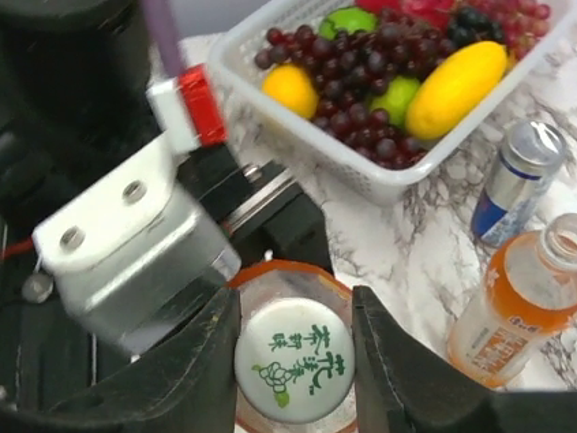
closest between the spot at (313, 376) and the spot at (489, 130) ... the spot at (313, 376)
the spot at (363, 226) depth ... 551 mm
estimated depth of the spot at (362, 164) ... 462 mm
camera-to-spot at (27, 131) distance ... 219 mm
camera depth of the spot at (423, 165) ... 455 mm
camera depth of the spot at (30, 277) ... 536 mm
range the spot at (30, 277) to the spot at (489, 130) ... 515 mm
